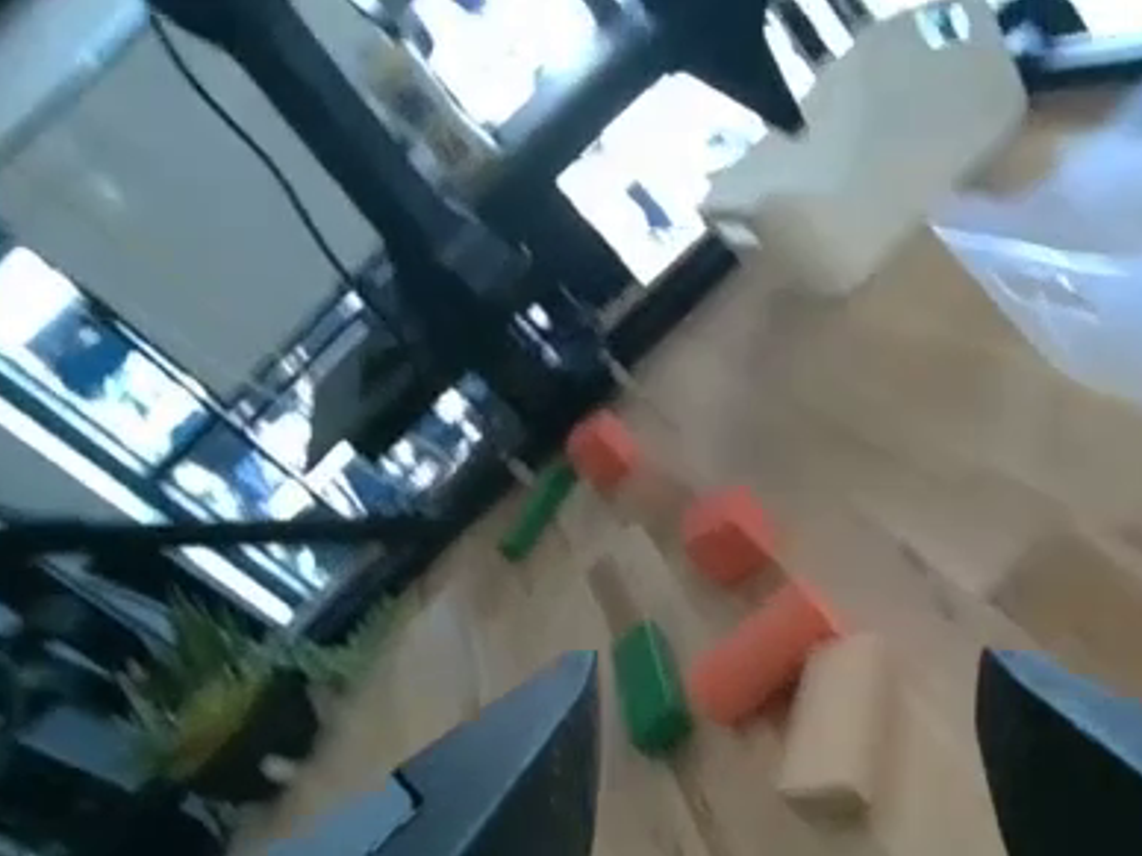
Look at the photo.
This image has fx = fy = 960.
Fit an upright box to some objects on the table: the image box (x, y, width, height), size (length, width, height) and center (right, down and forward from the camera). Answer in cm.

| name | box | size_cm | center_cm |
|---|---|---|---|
| tan wooden block | [777, 632, 118, 186] | [6.2, 3.2, 1.6] | [9.3, 10.2, 31.5] |

